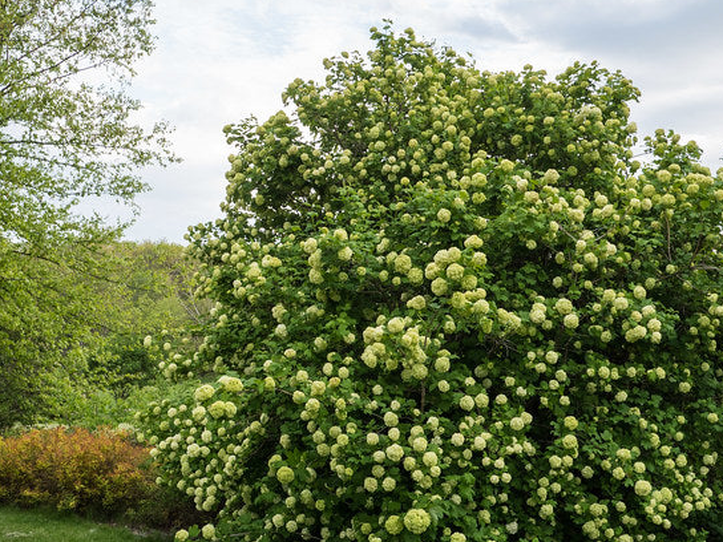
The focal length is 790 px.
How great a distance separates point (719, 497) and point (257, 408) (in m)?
2.84

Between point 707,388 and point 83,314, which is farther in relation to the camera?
point 83,314

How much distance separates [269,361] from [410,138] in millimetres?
2649

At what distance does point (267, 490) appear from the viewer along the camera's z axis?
395 centimetres

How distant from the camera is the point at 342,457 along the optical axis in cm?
352

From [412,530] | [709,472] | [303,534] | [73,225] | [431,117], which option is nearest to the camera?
[412,530]

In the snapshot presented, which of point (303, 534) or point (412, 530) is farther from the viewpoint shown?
point (303, 534)

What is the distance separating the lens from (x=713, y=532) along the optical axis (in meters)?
5.14

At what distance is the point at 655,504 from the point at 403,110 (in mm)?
3649

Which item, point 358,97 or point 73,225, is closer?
point 358,97

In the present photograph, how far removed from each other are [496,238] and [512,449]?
1120 millimetres

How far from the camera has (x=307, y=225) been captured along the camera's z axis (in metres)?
5.89

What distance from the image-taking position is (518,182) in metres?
4.24

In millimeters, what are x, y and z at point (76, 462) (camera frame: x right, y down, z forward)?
(-3607, 2431, 9826)

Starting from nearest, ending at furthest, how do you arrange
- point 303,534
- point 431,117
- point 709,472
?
point 303,534
point 709,472
point 431,117

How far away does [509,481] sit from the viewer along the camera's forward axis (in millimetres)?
3904

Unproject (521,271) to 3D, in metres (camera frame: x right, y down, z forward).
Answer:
(0.86, 0.01, 4.28)

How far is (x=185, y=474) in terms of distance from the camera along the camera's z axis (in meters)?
4.55

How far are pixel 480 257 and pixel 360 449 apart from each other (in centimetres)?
102

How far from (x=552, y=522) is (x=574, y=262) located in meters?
1.36

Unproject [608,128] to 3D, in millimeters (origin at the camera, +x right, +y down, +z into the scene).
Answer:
(1730, -1000, 5618)

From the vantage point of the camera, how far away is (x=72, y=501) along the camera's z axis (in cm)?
956

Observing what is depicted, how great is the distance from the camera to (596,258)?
13.2 ft
